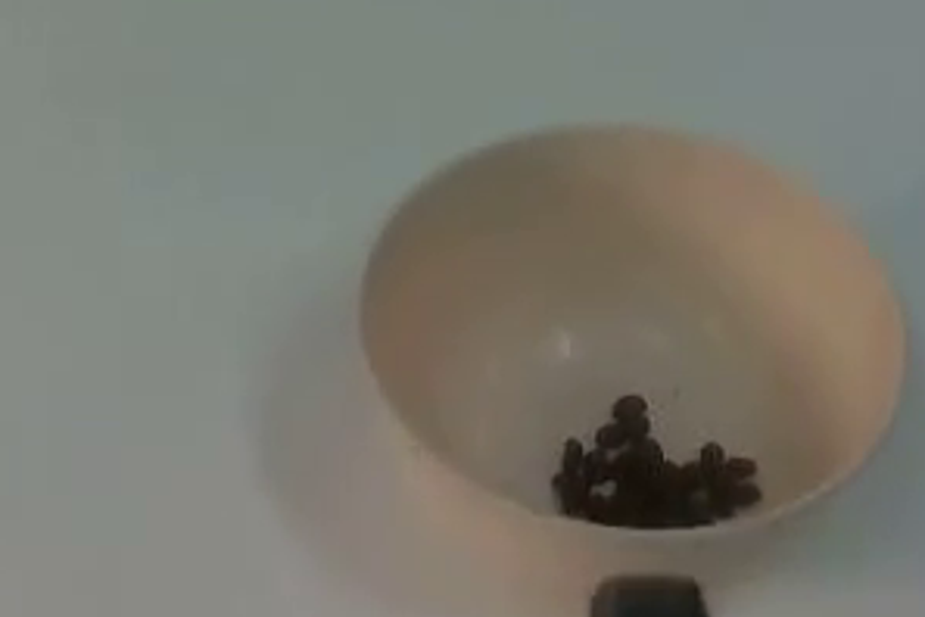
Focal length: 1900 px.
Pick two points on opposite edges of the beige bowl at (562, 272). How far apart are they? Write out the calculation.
True span: about 14.1 cm
Edges: (362, 336), (901, 336)
Span in pixels = 901 - 362 = 539 px
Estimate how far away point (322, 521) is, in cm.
53.1
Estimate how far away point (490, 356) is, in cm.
56.1
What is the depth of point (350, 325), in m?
0.584
